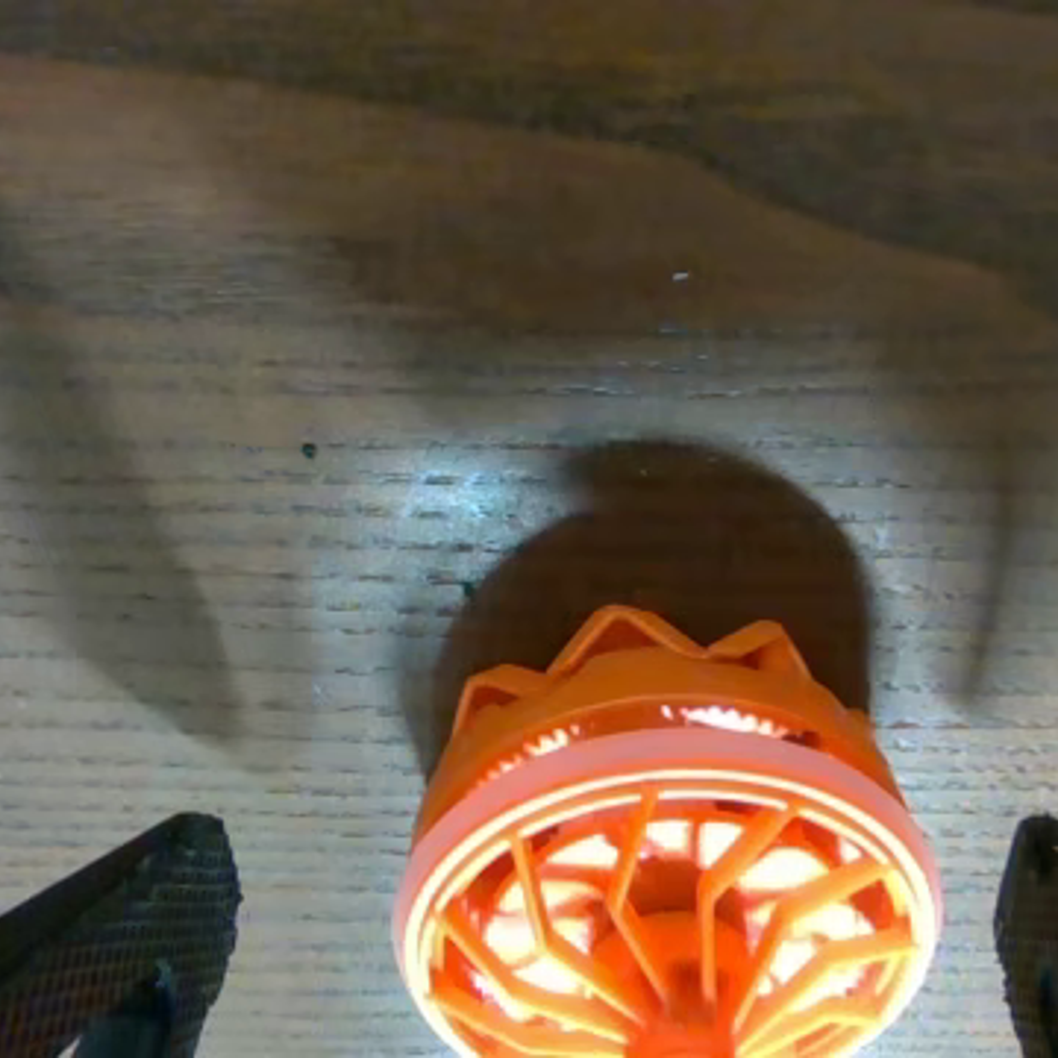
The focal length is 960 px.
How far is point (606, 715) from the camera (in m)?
0.080
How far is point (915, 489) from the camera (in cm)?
9.0
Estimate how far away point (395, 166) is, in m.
0.074
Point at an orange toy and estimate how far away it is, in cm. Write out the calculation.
Position in the image: (668, 897)
Endpoints: (417, 828), (922, 836)
Span in pixels = sqrt((922 - 417)^2 + (836 - 828)^2) = 505 px
Real span: about 4.3 cm
Depth = focal length * real span / span in pixels = 960 * 4.3 / 505 = 8.2 cm
